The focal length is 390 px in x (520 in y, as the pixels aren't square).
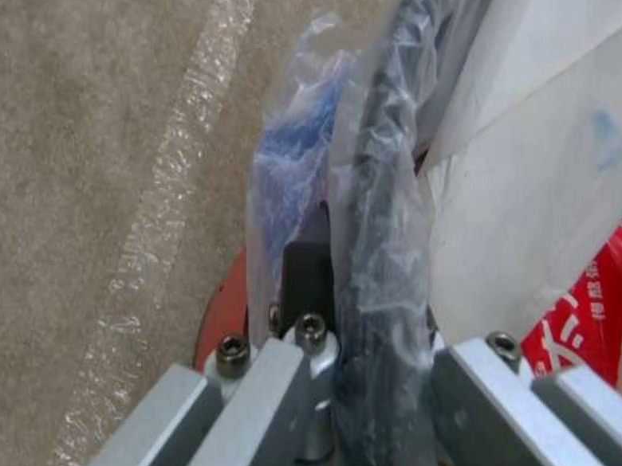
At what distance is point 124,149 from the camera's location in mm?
339

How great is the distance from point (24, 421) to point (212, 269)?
0.526 ft

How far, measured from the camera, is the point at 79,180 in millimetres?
321

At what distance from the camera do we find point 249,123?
0.387m

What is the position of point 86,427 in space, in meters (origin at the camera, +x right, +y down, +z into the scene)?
(-0.170, 0.110, 0.287)

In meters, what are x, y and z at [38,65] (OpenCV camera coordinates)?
(-0.237, -0.110, 0.328)

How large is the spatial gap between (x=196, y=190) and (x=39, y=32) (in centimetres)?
17.2

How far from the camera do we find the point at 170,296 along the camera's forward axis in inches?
12.88

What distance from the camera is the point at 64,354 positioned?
292mm

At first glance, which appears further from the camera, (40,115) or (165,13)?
(165,13)

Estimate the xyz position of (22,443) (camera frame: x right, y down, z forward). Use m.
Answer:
(-0.208, 0.114, 0.272)

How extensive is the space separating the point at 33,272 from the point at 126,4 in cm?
20.7

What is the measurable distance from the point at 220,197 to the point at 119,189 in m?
0.087

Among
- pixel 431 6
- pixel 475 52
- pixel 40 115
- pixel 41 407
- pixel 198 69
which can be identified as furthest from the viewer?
pixel 198 69

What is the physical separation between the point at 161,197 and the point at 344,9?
0.276m

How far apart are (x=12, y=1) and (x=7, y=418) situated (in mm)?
265

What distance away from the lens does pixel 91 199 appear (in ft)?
1.055

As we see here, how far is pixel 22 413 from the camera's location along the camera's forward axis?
275 mm

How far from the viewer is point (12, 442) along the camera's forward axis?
0.270 meters

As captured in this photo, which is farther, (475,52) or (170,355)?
(170,355)

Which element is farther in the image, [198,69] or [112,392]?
[198,69]

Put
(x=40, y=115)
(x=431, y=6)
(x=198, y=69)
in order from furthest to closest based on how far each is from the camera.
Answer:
(x=198, y=69) → (x=40, y=115) → (x=431, y=6)

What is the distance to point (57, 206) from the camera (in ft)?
1.020
